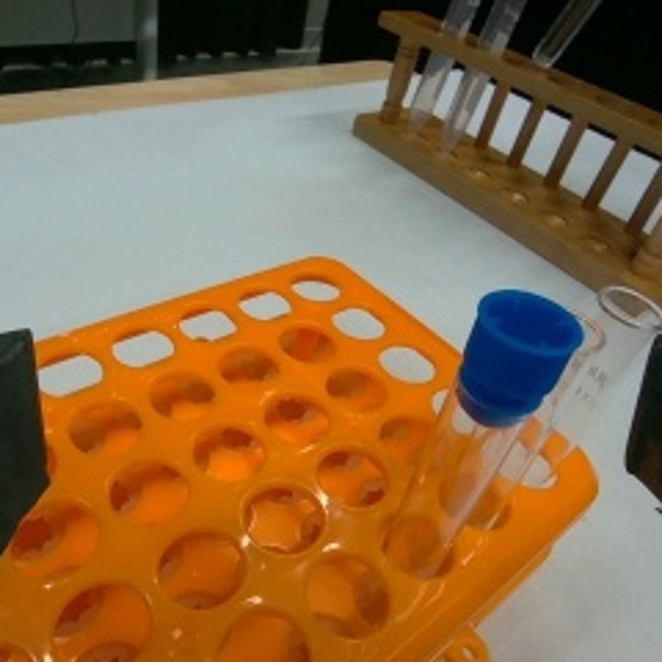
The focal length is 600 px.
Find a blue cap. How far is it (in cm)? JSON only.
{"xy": [495, 384], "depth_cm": 9.5}
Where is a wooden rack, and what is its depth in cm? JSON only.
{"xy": [602, 246], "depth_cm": 34.4}
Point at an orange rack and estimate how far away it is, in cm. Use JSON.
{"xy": [244, 401], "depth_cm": 16.6}
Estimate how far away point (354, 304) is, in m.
0.209
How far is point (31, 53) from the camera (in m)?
2.036
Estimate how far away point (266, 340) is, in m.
0.186
